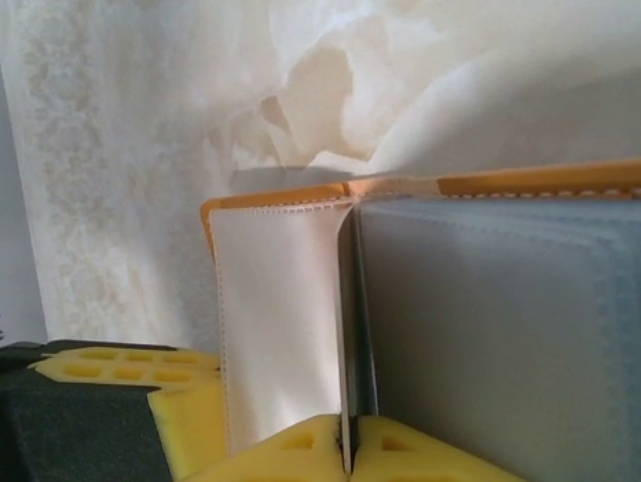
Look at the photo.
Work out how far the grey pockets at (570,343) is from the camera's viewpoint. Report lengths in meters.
0.066 meters
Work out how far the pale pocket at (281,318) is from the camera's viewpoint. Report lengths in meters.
0.134 meters
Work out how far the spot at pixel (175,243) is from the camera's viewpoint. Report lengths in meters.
0.221 meters
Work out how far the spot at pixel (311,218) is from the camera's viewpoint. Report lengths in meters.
0.122 meters
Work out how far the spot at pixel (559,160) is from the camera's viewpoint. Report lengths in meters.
0.080 meters
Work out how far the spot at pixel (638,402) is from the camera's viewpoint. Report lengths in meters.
0.060 meters
